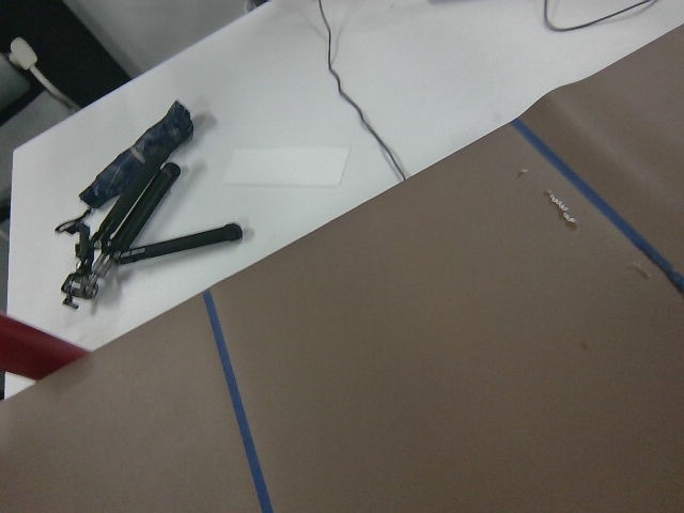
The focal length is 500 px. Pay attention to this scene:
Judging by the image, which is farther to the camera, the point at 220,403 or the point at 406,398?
the point at 220,403

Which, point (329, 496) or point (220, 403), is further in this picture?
point (220, 403)

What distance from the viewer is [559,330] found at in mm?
427

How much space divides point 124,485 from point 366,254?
335 millimetres

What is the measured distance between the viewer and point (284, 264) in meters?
0.558

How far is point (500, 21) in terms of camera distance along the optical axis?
779mm

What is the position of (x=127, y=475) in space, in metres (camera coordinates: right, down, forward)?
(-0.215, 0.216, 0.496)

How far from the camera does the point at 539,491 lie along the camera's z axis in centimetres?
37.7

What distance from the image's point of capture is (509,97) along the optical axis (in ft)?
2.295

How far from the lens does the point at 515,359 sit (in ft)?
1.404

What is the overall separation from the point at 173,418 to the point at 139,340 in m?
0.112

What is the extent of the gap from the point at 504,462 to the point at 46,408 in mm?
501

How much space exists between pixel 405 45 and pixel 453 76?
12.4 cm

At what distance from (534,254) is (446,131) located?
30.0cm

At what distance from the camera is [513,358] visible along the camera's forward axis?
16.90 inches

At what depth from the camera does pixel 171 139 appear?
2.836ft

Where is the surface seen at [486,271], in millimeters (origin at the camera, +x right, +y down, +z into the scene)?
(138, 12, 475)

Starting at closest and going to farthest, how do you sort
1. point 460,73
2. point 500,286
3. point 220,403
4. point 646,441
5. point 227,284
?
point 646,441 → point 500,286 → point 220,403 → point 227,284 → point 460,73

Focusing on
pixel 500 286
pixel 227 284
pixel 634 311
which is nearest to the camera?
pixel 634 311

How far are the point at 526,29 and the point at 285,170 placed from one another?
0.424 m

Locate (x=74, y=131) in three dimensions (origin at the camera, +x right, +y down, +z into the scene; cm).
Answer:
(-56.3, -26.8, 104.1)

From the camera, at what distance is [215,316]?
55.5cm
